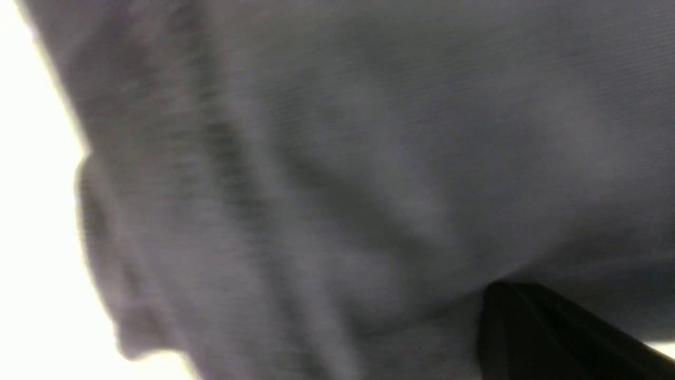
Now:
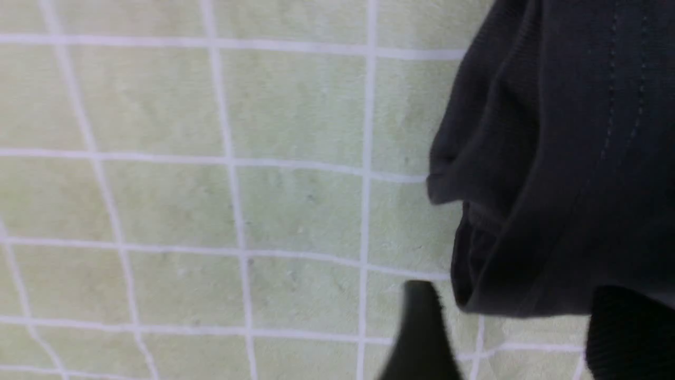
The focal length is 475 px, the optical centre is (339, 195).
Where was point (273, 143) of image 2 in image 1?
out of view
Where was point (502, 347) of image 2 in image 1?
out of view
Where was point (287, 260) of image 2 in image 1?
out of view
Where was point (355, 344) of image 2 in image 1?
out of view
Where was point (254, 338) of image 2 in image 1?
out of view
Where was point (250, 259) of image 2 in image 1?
out of view
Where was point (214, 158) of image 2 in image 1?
out of view
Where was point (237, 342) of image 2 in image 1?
out of view
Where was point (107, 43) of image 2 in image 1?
out of view
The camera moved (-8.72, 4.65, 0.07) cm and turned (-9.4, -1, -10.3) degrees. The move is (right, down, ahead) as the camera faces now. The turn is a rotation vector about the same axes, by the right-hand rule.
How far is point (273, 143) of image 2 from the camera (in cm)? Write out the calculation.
In image 1: out of view, so can't triangulate
Depth ≈ 15.9 cm
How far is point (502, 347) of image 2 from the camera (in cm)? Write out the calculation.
In image 1: out of view, so can't triangulate
Depth ≈ 19.8 cm
